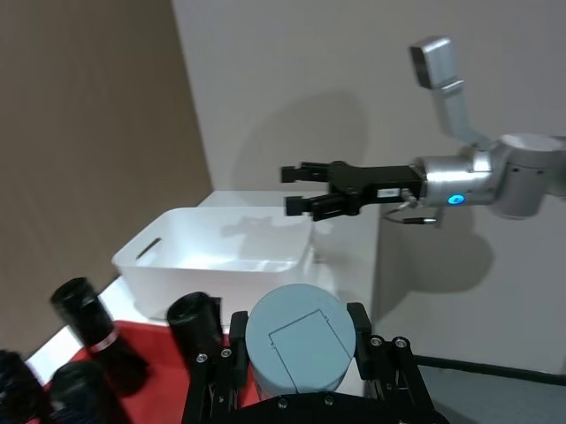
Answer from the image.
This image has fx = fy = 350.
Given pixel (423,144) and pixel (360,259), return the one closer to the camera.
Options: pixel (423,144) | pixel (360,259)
pixel (360,259)

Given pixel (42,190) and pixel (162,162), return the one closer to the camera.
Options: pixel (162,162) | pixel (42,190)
pixel (42,190)

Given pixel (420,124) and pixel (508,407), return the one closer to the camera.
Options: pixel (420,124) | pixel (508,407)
pixel (420,124)

